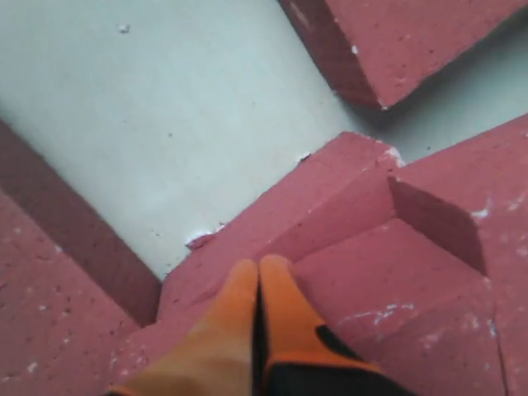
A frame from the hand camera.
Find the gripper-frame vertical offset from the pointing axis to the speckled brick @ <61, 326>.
down 0.028 m
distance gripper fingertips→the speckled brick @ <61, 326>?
0.079 m
